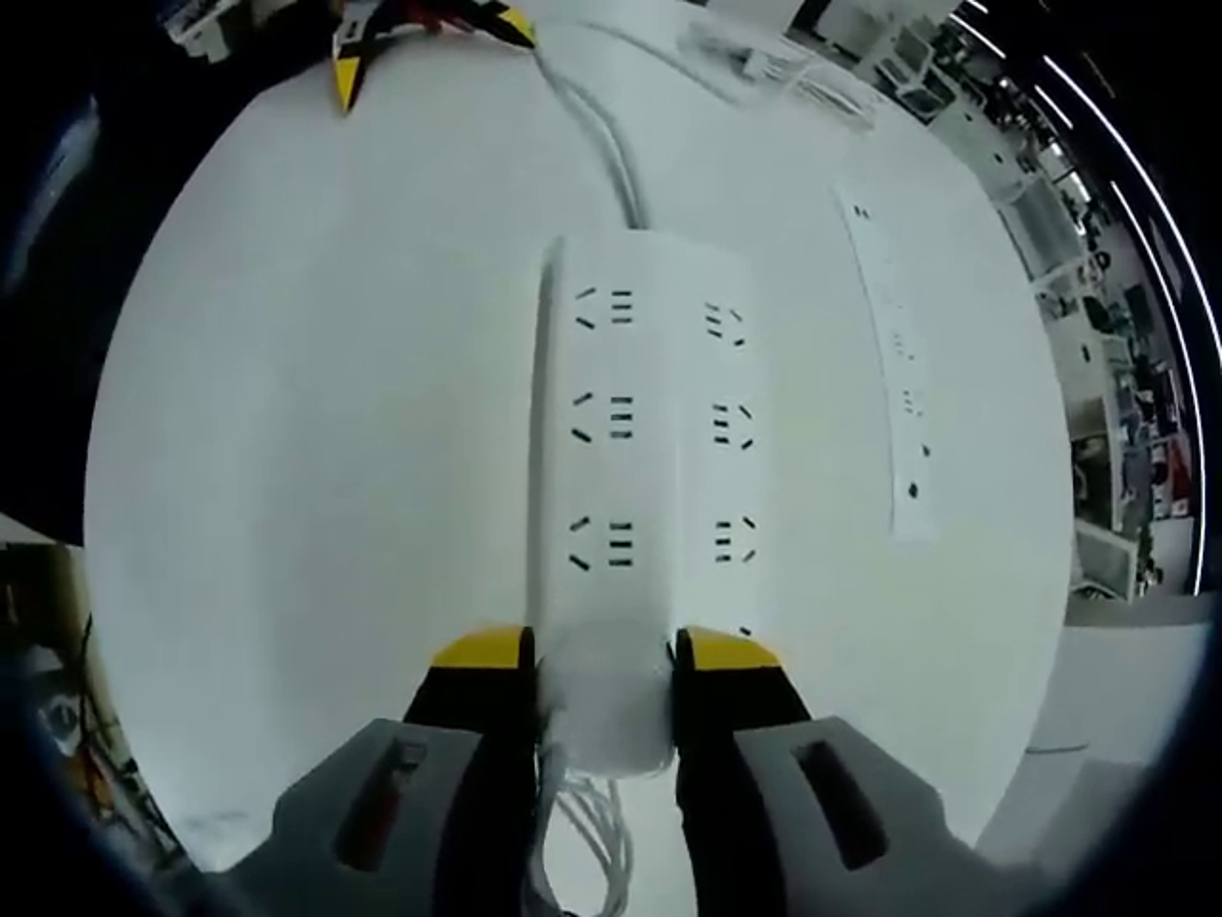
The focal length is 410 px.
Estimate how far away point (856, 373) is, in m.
0.211
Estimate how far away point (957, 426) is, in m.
0.232
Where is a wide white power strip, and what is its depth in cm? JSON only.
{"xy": [652, 516], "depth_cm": 14.1}
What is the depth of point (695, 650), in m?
0.095
